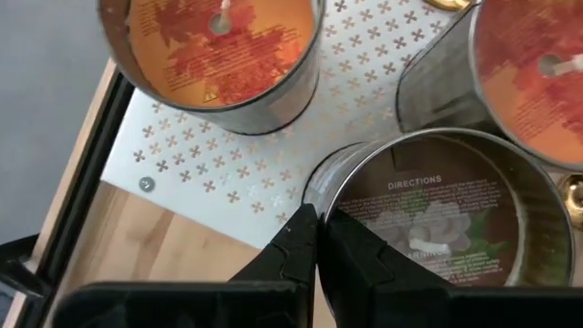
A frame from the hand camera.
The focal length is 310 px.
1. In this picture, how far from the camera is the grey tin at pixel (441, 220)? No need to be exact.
0.11 m
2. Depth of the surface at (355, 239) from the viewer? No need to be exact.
0.08 m
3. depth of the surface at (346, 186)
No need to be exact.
0.09 m
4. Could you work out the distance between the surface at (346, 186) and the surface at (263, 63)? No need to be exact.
0.05 m
